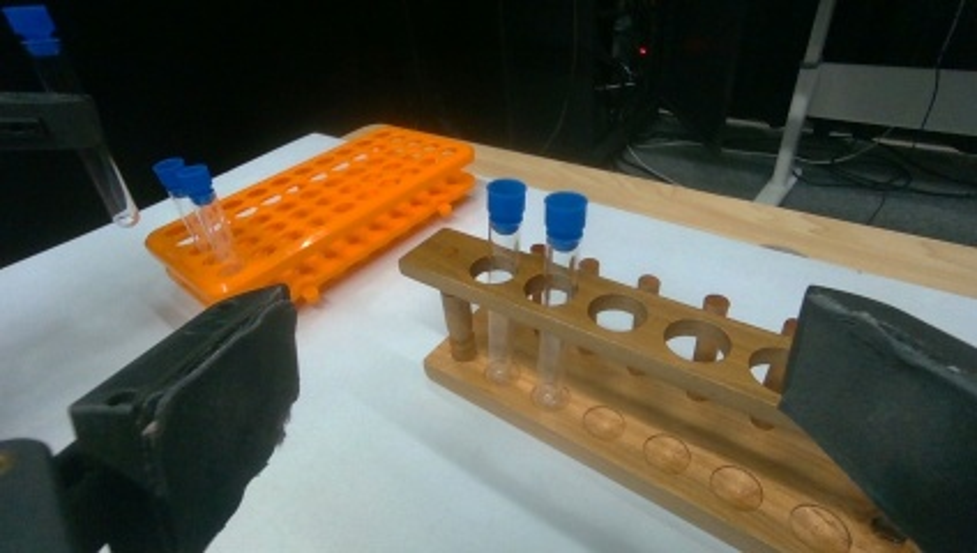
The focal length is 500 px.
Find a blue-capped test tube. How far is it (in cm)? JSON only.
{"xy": [565, 201], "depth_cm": 18.9}
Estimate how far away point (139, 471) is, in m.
0.056
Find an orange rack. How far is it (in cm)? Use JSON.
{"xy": [321, 215], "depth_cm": 36.5}
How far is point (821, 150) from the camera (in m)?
1.736
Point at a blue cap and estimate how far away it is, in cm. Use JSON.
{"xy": [508, 190], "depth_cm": 20.2}
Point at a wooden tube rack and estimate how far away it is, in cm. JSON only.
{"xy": [669, 420], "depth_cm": 23.4}
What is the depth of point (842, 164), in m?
1.657
